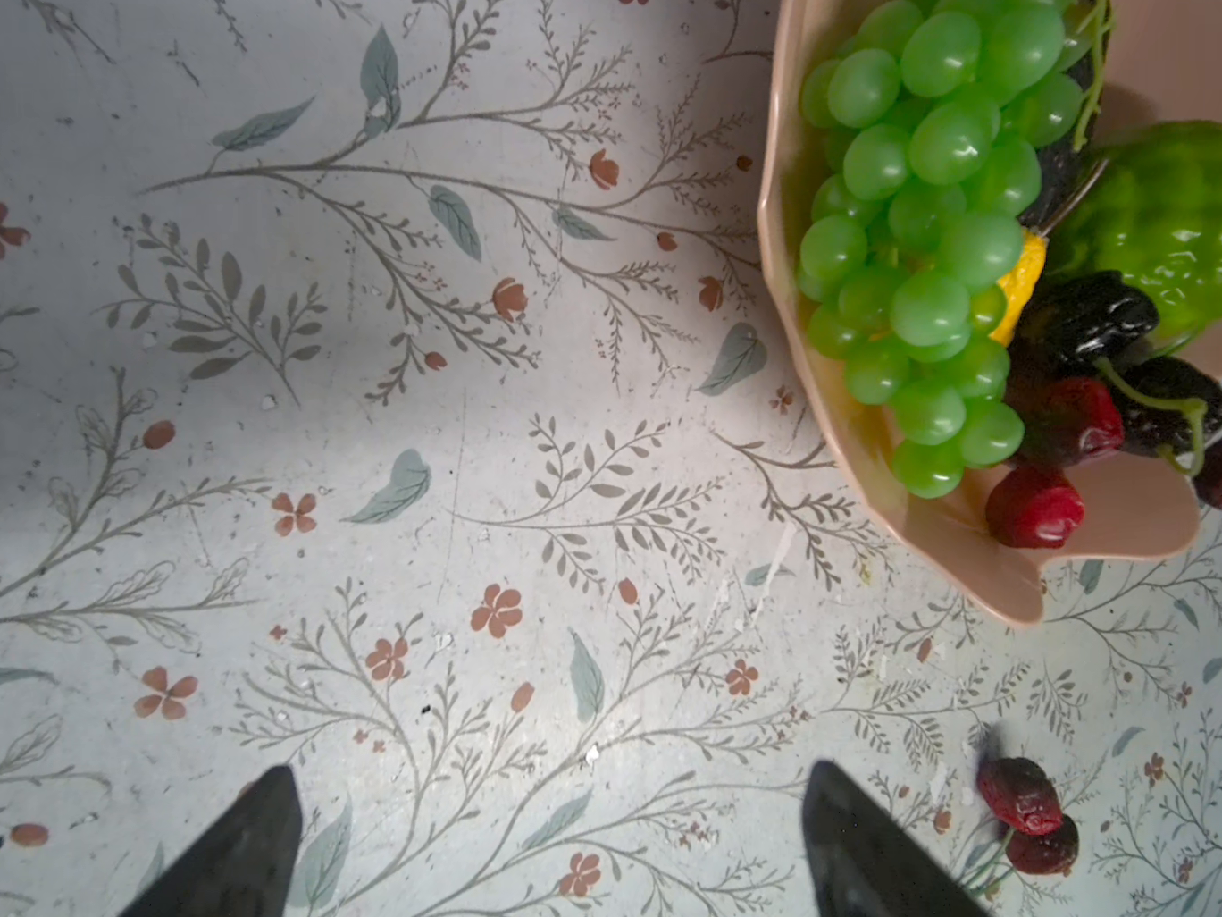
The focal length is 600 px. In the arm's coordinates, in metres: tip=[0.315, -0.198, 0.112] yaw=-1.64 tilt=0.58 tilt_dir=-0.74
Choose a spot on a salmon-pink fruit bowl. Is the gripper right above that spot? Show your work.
Salmon-pink fruit bowl: at (1193, 38)
Going straight down, the gripper lands at: (421, 624)
Offset right in the picture: about 0.280 m
Offset up in the picture: about 0.193 m
Picture right, in the arm's axes = (cos(yaw), sin(yaw)) = (cos(-1.64), sin(-1.64)) = (-0.069, -0.998)
Picture up, in the arm's axes = (-sin(yaw), cos(yaw)) = (0.998, -0.069)
Move = offset right * picture right + offset up * picture up = 0.280 * (-0.069, -0.998) + 0.193 * (0.998, -0.069) = (0.173, -0.293) m
New position = tip + move = (0.315, -0.198) + (0.173, -0.293) = (0.488, -0.491) m
Length of the move = sqrt(0.173^2 + (-0.293)^2) = 0.340 m
Lined up (within 0.02 m)? 0.340 >= 0.02, so no
